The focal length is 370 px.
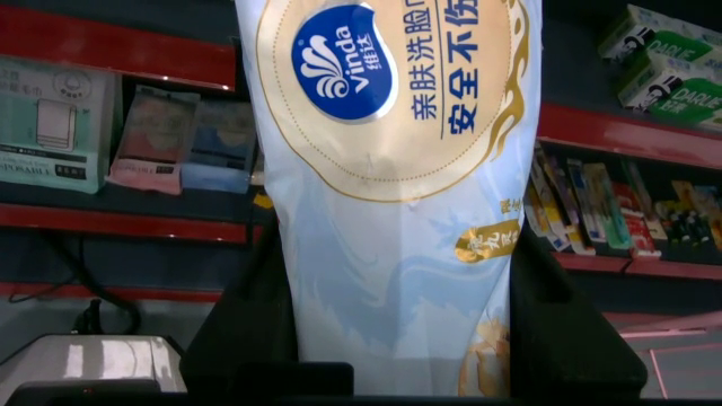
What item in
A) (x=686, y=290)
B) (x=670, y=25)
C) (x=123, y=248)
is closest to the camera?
(x=670, y=25)

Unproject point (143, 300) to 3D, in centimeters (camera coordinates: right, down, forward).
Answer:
(-59.6, 26.0, 103.3)

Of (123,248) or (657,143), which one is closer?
(657,143)

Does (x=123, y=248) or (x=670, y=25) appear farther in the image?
(x=123, y=248)

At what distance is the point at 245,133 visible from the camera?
0.720 meters

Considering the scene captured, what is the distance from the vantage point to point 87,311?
909 mm

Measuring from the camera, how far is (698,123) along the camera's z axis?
426 millimetres

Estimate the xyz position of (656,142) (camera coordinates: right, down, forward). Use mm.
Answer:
(349, -76, 430)

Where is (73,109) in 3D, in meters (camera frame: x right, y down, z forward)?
(-0.466, -0.161, 0.606)

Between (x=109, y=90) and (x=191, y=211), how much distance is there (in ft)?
0.792

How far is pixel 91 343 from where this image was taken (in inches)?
32.23

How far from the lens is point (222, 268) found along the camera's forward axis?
1047 mm

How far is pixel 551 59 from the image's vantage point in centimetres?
42.1

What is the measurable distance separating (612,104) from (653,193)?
732 mm

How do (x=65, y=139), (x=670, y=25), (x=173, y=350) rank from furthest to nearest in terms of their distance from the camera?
(x=173, y=350) > (x=65, y=139) > (x=670, y=25)

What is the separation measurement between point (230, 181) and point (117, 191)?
0.636 ft

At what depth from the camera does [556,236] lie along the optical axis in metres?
0.825

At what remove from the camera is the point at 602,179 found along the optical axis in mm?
922

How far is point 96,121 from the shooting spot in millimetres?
616

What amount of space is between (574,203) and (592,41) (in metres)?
0.508

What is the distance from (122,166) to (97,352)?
1.480 feet

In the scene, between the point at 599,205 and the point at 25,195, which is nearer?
the point at 25,195

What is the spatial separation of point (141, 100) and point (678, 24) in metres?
0.831
